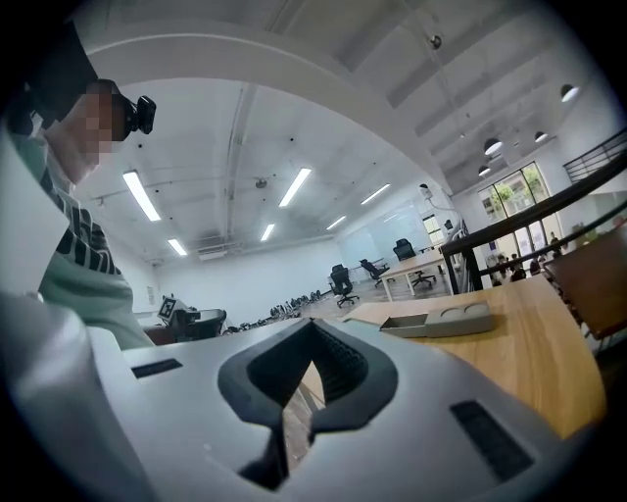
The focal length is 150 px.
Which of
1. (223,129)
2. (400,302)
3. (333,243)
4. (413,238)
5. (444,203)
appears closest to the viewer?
(400,302)

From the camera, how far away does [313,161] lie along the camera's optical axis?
331.7 centimetres

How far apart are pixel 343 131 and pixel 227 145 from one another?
2.312m

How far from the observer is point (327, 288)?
6576 mm

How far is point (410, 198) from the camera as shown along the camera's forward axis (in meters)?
4.561

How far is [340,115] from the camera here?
2.226 m

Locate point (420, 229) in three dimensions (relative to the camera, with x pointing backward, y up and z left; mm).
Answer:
(-4381, 594, -3598)

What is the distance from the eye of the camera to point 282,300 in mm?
5569

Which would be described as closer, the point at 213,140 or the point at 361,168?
the point at 213,140

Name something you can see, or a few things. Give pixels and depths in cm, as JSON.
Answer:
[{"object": "storage box", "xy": [441, 321], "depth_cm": 40.0}]

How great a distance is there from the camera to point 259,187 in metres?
2.325

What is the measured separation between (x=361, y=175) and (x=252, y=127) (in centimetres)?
374.3

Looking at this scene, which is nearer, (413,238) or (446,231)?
(413,238)

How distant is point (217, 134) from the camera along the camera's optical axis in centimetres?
169.6

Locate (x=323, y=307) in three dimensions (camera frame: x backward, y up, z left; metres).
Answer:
(-4.512, -1.909, -0.290)

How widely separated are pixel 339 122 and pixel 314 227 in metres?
4.736

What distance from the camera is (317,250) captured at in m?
7.010

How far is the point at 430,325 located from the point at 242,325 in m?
5.644
